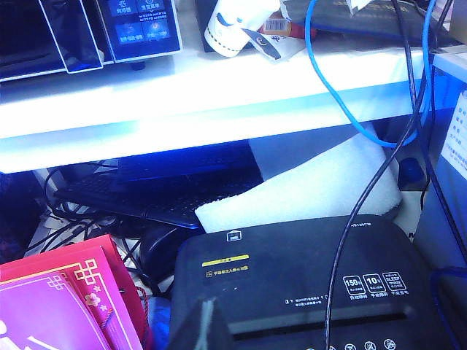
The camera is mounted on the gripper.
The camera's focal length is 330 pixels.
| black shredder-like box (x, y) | [306, 285] |
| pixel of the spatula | no spatula visible |
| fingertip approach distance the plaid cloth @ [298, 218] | not in the image |
